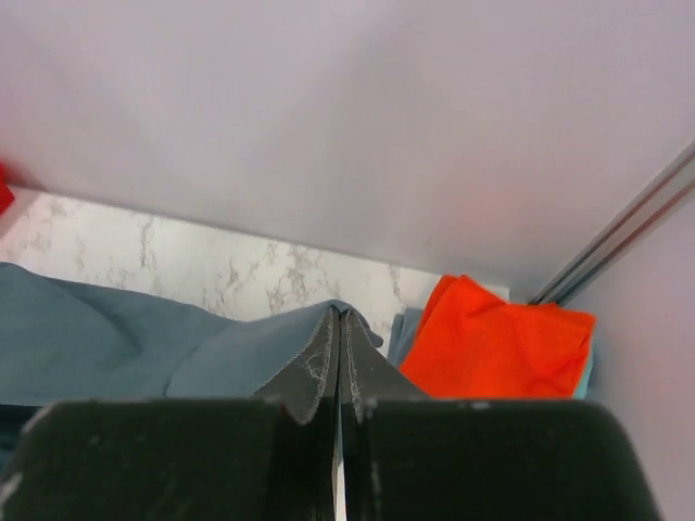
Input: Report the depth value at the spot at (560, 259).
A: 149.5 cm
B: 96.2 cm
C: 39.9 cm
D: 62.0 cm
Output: D
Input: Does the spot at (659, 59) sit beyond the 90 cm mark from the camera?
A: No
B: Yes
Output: A
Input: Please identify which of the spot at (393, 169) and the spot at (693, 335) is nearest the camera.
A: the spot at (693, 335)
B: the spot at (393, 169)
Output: A
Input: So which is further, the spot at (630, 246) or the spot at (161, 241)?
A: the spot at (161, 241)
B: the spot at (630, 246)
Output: A
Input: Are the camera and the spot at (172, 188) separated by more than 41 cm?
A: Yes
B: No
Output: A
